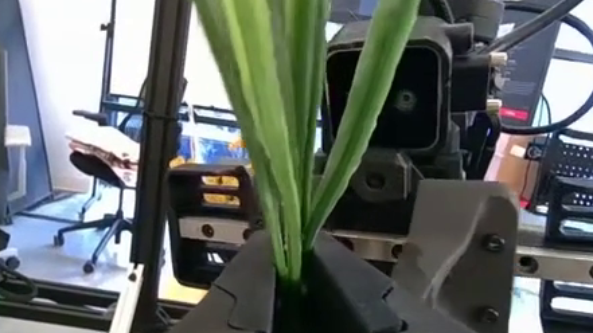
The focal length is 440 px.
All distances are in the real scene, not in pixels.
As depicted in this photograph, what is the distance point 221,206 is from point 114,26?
10.160ft

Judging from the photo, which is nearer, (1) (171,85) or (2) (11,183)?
(1) (171,85)

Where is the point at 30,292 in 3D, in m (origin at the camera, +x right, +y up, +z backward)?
(-0.386, -0.182, -0.596)

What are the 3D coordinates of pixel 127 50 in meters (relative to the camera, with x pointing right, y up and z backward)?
(-1.156, 0.792, -2.892)

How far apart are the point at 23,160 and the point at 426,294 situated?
7.271ft

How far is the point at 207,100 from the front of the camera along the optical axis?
304.3cm

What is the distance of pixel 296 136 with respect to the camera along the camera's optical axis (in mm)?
87

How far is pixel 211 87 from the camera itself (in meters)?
3.031

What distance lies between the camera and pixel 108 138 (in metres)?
2.496

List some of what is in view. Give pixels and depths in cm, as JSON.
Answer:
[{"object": "bundled green stems", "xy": [291, 249], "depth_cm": 9.1}]

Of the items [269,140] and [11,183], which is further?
[11,183]

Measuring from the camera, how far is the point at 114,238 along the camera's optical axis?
2.614 metres

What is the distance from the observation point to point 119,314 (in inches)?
20.31

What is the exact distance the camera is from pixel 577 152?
2132 mm

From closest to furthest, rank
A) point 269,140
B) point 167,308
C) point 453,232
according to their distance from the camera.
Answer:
point 269,140 < point 453,232 < point 167,308

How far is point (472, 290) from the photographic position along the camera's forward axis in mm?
135

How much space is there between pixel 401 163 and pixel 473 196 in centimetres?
3.5
